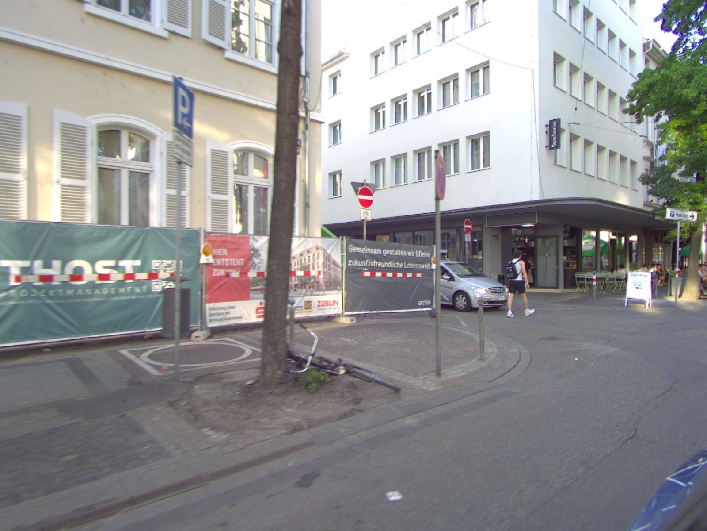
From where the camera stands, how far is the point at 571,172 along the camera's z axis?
66.8 ft

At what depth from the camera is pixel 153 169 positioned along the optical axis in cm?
833

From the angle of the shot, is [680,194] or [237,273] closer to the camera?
[237,273]

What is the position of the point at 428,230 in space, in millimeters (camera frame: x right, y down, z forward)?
(4650, -2100, 27611)

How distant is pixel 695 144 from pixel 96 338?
71.7 ft

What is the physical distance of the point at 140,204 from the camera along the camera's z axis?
26.9 feet

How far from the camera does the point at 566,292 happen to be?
19.4 metres

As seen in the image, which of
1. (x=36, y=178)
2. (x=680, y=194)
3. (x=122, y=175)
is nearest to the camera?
(x=36, y=178)

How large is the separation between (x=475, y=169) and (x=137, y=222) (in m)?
16.3

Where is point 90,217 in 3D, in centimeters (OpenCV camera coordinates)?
(-459, -80, 739)

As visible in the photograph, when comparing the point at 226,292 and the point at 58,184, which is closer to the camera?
the point at 58,184

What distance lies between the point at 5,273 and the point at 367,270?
729cm

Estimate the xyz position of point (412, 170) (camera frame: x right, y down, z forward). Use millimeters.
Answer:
(3101, -4870, 23541)

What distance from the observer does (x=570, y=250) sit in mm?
24045

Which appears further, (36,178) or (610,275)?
(610,275)

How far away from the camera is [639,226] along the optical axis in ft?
88.6

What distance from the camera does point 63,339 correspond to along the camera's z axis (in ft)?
22.5

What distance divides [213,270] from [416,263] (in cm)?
588

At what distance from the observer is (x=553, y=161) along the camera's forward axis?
1917 cm

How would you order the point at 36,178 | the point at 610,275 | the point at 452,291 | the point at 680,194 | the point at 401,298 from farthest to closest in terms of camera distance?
the point at 610,275 > the point at 680,194 > the point at 452,291 > the point at 401,298 > the point at 36,178

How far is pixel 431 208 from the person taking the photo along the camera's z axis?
2266 cm

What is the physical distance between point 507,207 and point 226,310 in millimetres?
14269

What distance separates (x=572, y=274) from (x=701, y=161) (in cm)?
664
